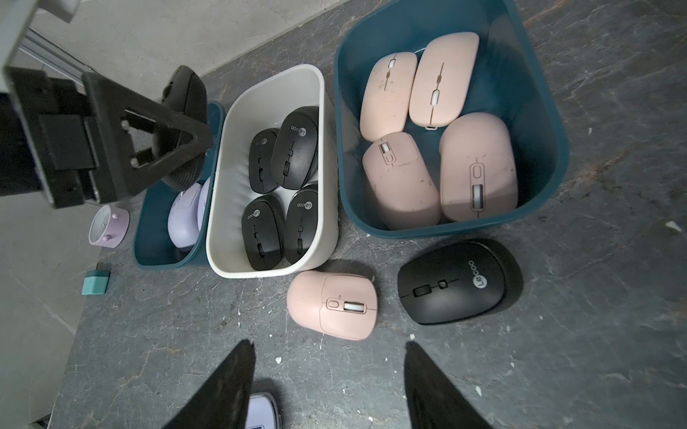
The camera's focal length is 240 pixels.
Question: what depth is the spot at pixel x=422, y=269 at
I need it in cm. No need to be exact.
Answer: The camera is 22 centimetres from the spot at pixel x=422, y=269.

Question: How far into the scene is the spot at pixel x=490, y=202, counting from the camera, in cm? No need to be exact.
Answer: The depth is 20 centimetres.

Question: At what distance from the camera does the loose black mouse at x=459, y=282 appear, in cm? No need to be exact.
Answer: That's 20 centimetres.

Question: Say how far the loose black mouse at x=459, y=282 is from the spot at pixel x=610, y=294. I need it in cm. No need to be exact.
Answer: Estimated: 10 centimetres.

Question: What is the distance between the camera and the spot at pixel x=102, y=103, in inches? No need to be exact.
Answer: About 5 inches.

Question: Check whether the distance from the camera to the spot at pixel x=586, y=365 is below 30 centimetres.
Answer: yes

